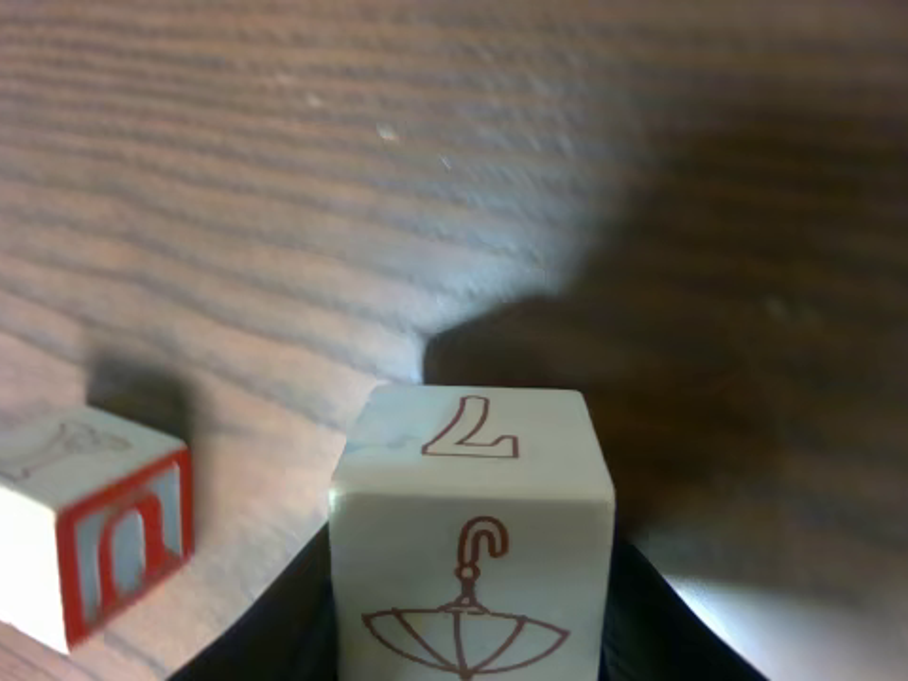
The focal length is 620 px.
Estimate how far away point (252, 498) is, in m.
0.121
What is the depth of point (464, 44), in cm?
8.4
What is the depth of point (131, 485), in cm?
11.0
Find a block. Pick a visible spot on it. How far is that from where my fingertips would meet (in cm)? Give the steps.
Where the fingertips would meet: pixel (460, 563), depth ~ 9.5 cm
Block: pixel (473, 490), depth ~ 6.8 cm
Ahead = object depth - fingertip depth = 6.8 - 9.5 = -2.7 cm
Right of the fingertips ~ 0.2 cm
Down from the fingertips ~ -1.8 cm
Total distance = sqrt(ahead**2 + right**2 + down**2) = sqrt((-2.7)**2 + 0.2**2 + (-1.8)**2) = 3.3 cm
